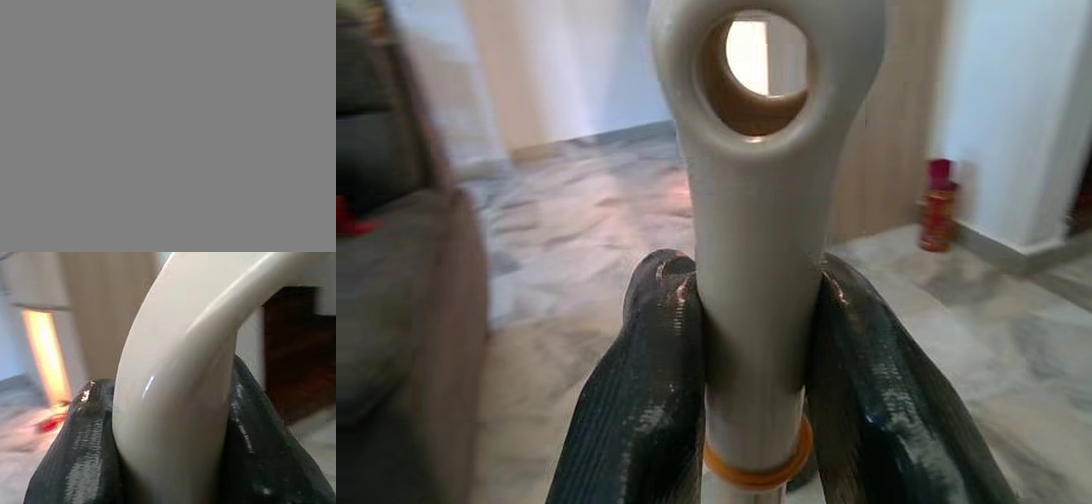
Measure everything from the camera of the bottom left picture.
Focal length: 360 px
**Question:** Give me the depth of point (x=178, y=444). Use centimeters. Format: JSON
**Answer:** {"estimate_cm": 6.0}

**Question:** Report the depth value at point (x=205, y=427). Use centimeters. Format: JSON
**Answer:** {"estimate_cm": 5.9}

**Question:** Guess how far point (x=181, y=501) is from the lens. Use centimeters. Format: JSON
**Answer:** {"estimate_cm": 6.7}

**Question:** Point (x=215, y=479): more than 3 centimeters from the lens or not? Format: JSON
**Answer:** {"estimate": true}

